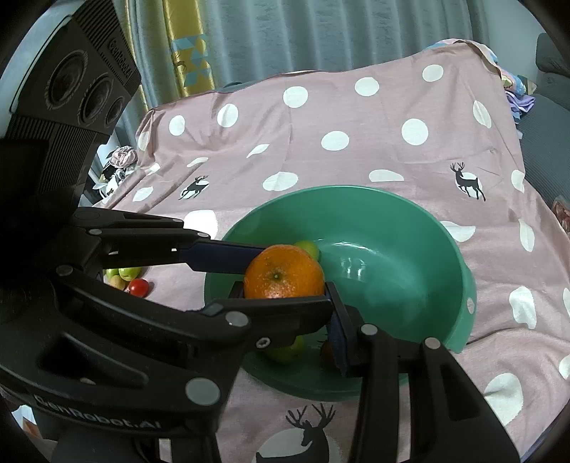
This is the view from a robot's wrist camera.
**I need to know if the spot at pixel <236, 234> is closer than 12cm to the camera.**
No

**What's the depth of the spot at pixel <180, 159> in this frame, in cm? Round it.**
62

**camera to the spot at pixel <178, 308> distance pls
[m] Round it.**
0.22

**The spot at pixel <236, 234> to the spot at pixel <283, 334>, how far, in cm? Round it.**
15

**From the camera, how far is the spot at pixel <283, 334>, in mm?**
69

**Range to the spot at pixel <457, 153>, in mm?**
355

